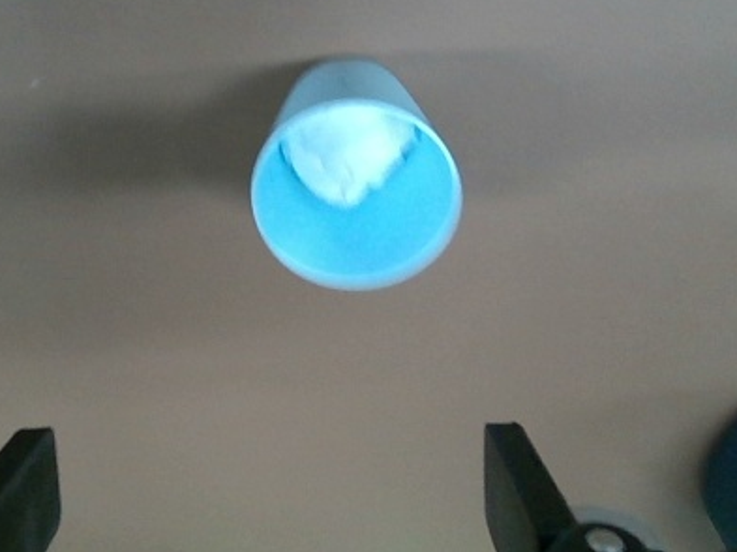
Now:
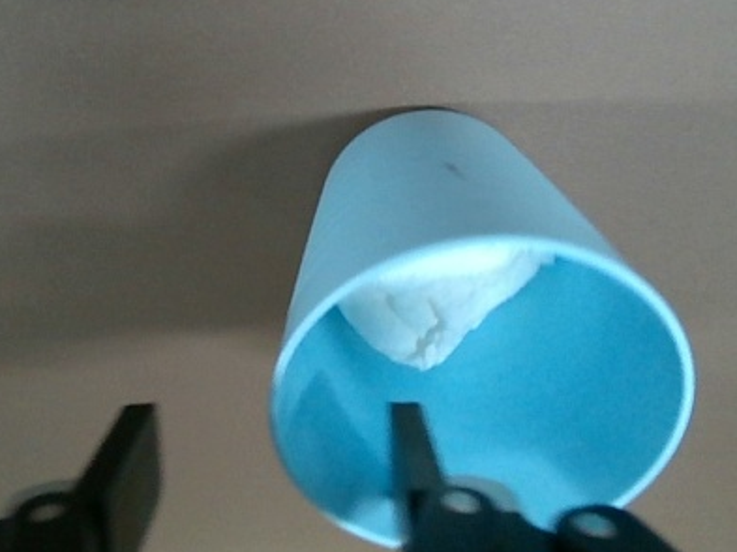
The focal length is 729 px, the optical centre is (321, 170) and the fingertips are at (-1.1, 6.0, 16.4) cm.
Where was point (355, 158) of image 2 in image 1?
[304, 80]
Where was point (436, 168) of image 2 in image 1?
[343, 81]
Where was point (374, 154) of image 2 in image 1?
[315, 77]
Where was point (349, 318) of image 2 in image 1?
[297, 170]
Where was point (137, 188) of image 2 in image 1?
[175, 105]
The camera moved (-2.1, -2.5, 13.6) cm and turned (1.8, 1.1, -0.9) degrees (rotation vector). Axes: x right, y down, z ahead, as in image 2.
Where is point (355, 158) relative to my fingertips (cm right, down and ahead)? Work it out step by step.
In image 1: (304, 80)
Lens distortion: small
With the camera's turn undone = (304, 80) rotated by (-1.8, -1.1, 0.9) degrees = (291, 103)
Disparity in x = 291 - 355 = -64 px
Pixels from centre = 291 - 321 = -30 px
Depth = (focal length * move right - pixels from centre * move ahead) / disparity = (729 * (-2.1) - (-30) * 13.6) / (-64) = (-1530.9 - (-408)) / (-64) = -1122.9 / (-64) = 17.5 cm
Right of the camera = (x - centre x) * depth / focal length = (355 - 321) * 17.5 / 729 = 0.8 cm
Down from the camera = (y - centre y) * depth / focal length = (158 - 170) * 17.5 / 729 = -0.3 cm
From the fingertips = (right, down, depth) - fingertips = (0.8, -0.3, 17.5) - (-1.1, 6.0, 16.4) = (1.9, -6.3, 1.1) cm
Between the fingers? no
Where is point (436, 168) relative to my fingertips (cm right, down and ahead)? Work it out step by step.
In image 1: (343, 81)
Lens distortion: small
With the camera's turn undone = (343, 81) rotated by (-1.8, -1.1, 0.9) degrees = (330, 104)
Disparity in x = 330 - 436 = -106 px
Pixels from centre = 330 - 321 = 9 px
Depth = (focal length * move right - pixels from centre * move ahead) / disparity = (729 * (-2.1) - 9 * 13.6) / (-106) = (-1530.9 - 122.4) / (-106) = -1653.3 / (-106) = 15.6 cm
Right of the camera = (x - centre x) * depth / focal length = (436 - 321) * 15.6 / 729 = 2.5 cm
Down from the camera = (y - centre y) * depth / focal length = (168 - 170) * 15.6 / 729 = 0.0 cm
From the fingertips = (right, down, depth) - fingertips = (2.5, 0.0, 15.6) - (-1.1, 6.0, 16.4) = (3.6, -6.0, -0.8) cm
Between the fingers? no
